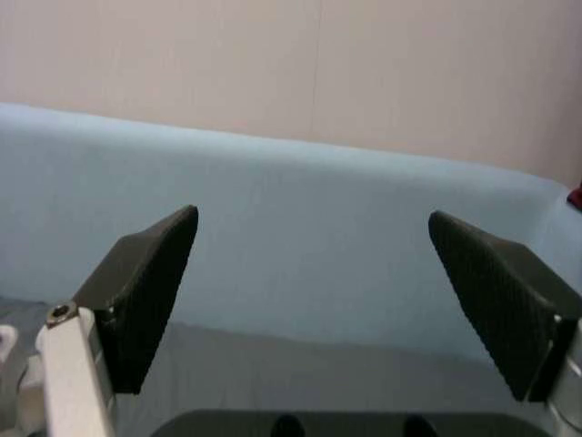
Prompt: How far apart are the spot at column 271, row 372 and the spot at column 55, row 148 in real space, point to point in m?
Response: 0.704 m

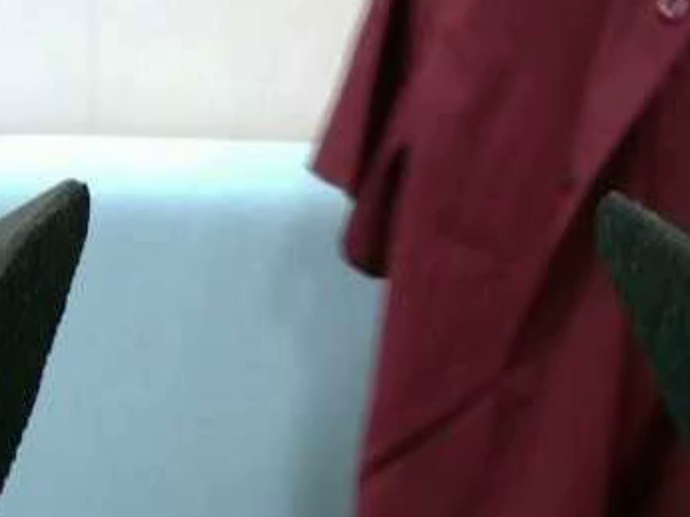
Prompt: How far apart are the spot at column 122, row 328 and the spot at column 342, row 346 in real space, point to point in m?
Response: 0.261 m

